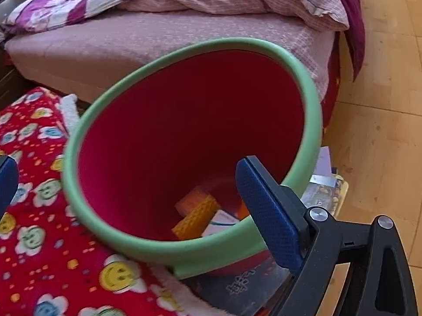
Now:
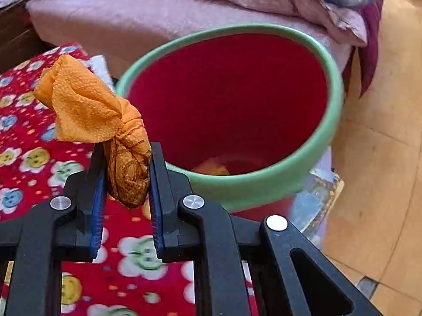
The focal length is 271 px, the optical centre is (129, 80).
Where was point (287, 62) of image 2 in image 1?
[256, 77]
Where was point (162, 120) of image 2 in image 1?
[131, 162]
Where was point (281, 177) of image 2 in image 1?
[246, 235]
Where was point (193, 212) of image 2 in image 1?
on the gripper
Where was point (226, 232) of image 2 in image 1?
on the gripper
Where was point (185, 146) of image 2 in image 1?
[165, 181]
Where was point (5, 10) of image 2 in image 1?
out of view
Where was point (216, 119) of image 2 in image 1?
[192, 148]
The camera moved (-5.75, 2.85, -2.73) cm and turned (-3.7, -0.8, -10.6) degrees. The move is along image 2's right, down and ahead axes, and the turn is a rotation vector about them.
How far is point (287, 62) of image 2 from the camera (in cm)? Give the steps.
Match in image 1: (256, 77)
Lens distortion: too large to triangulate
Estimated depth ≈ 30.1 cm
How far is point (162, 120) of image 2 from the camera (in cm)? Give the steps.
Match in image 1: (131, 162)
Lens distortion: small
With the camera's turn undone = (131, 162) rotated by (3.7, 0.8, 10.6) degrees = (121, 143)
Disparity in x = 121 − 162 = -41 px
Pixels from centre = 121 − 129 = -8 px
Depth = (focal length × move right − pixels from centre × move ahead) ÷ disparity = (271 × (-5.75) − (-8) × (-2.73)) ÷ (-41) = (-1558.25 − 21.84) ÷ (-41) = -1580.09 ÷ (-41) = 38.5 cm
